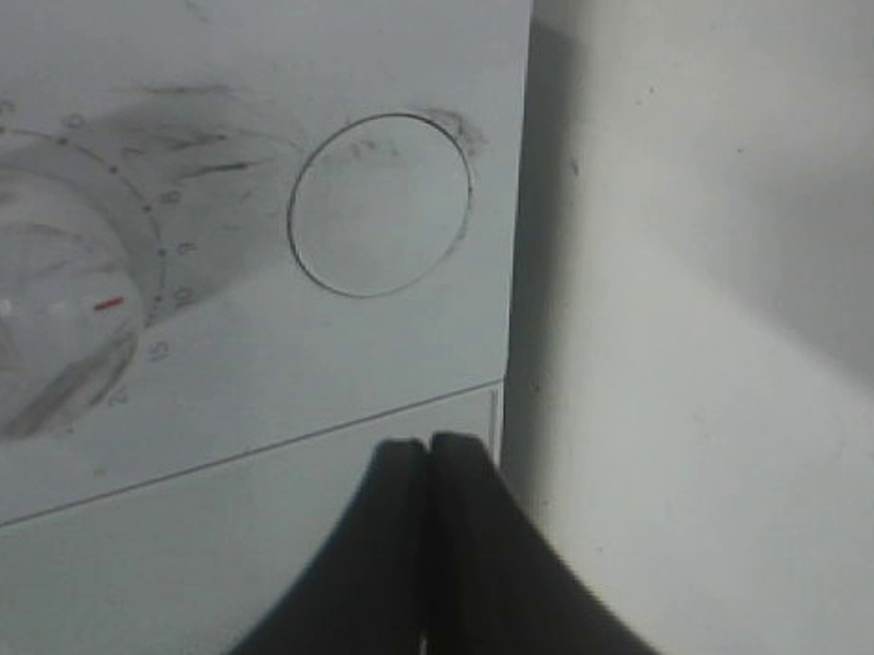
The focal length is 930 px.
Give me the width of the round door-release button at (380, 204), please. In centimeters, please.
Roughly 3.5 cm.
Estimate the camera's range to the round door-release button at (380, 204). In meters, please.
I'd estimate 0.166 m.
